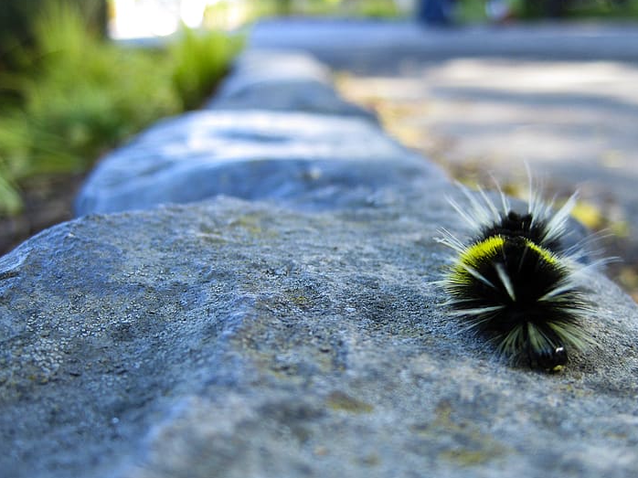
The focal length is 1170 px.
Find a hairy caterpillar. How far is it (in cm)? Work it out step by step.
Position in the image: (519, 281)
Edges: (479, 191), (559, 368)
Size in the image = sqrt((559 - 479)**2 + (368 - 191)**2) = 194 px
Real size ~ 1.9 cm
Distance = focal length * real size / size in the image = 1170 * 1.9 / 194 = 11.5 cm
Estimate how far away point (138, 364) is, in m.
0.110
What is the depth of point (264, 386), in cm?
10.5
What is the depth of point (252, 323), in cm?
11.2
